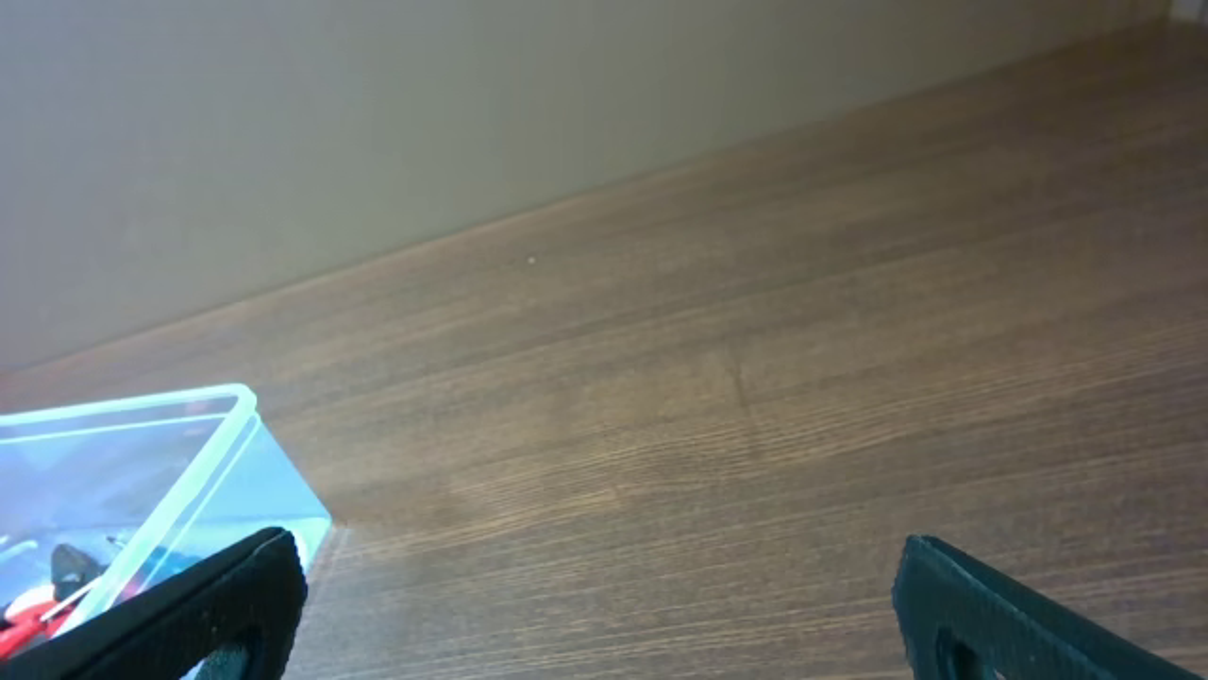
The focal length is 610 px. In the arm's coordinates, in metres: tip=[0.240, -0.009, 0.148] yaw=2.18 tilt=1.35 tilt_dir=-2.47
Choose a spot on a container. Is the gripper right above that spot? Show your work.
Container: at (144, 478)
Going straight down, the gripper lands: below the picture
Gap right in the picture ≈ -0.324 m
Gap up in the picture ≈ 0.186 m
Picture right, in the arm's axes = (cos(yaw), sin(yaw)) = (cos(2.18), sin(2.18)) = (-0.572, 0.820)
Picture up, in the arm's axes = (-sin(yaw), cos(yaw)) = (-0.820, -0.572)
Move = gap right × picture right + gap up × picture up = -0.324 × (-0.572, 0.820) + 0.186 × (-0.820, -0.572) = (0.033, -0.372) m
Target = tip + move = (0.240, -0.009) + (0.033, -0.372) = (0.273, -0.381) m
Length of the move = √(0.033² + (-0.372)²) = 0.373 m
Lined up (within 0.02 m)? 0.373 ≥ 0.02, so no
